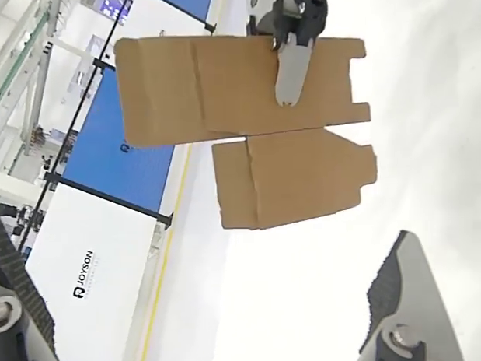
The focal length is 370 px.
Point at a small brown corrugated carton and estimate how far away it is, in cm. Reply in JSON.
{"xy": [184, 89], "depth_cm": 27.6}
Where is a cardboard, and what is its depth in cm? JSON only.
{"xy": [274, 180], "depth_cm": 30.9}
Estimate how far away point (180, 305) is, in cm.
266.0
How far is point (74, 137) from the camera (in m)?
3.614
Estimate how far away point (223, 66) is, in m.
0.287
